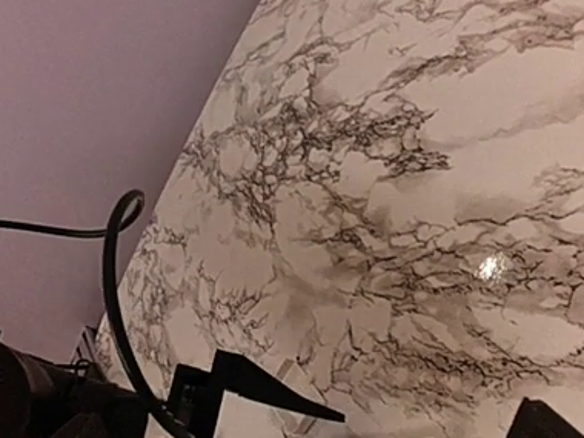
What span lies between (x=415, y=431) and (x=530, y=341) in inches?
3.49

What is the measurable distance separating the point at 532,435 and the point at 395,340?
0.26 m

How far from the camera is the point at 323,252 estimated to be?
1.433ft

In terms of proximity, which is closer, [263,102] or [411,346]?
[411,346]

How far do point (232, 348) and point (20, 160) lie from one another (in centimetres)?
50.4

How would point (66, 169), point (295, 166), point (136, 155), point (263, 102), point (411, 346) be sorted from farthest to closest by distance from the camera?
point (136, 155) > point (66, 169) > point (263, 102) > point (295, 166) > point (411, 346)

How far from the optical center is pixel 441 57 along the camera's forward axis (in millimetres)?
411

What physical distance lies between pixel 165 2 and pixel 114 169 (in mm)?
296

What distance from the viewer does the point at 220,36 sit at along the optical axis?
0.89m

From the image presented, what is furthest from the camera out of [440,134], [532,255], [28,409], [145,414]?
[440,134]

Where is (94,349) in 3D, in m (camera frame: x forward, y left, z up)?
(0.791, 0.314, -0.212)

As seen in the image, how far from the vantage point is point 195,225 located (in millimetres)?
663

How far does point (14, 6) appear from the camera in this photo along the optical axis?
708 mm

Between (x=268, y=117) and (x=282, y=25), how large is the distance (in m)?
0.18

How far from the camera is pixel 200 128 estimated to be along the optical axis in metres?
0.80

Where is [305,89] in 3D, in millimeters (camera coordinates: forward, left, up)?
(577, -14, 143)

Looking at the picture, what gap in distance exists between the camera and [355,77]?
50.4 centimetres

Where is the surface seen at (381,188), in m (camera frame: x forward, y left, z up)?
(0.411, -0.070, 0.024)

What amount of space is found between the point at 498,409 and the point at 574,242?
10.0 centimetres

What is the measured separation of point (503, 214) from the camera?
30.8 centimetres

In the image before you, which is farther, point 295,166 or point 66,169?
point 66,169

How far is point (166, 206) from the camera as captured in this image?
2.552 ft

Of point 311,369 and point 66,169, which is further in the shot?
point 66,169
